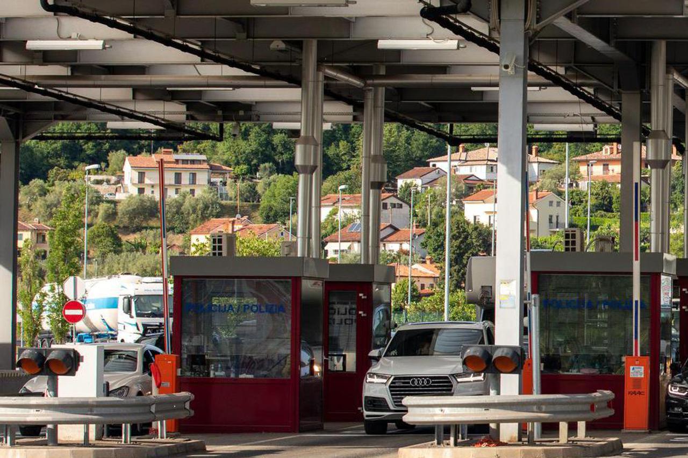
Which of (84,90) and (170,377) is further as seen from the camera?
(84,90)

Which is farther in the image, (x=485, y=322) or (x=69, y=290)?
(x=69, y=290)

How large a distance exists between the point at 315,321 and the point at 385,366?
1.87 m

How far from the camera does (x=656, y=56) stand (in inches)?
1102

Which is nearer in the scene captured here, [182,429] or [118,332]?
[182,429]

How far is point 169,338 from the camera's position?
21.5 m

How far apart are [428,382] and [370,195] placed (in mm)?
12071

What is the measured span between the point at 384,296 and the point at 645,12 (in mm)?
8402

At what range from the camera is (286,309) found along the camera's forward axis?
23141 millimetres

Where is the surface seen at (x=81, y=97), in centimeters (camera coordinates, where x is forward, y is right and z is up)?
(3331, -608, 304)

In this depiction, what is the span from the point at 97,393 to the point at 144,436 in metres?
2.30

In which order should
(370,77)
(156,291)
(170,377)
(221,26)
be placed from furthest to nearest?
(156,291), (370,77), (221,26), (170,377)

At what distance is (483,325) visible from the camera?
24.0m

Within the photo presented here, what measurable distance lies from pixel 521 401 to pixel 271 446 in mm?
4805

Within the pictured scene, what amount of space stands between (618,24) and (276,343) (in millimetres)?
8742

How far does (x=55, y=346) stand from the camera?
1744cm

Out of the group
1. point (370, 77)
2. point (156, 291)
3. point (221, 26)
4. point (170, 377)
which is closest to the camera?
point (170, 377)

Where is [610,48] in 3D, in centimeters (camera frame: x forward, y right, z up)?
(2620, 485, 328)

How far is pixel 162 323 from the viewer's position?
61.2 metres

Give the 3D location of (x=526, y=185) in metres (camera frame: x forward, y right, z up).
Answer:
(19.30, 2.45, 0.59)

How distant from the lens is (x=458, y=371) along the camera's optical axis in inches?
862

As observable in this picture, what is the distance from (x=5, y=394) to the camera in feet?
102

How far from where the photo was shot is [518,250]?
18.9 m
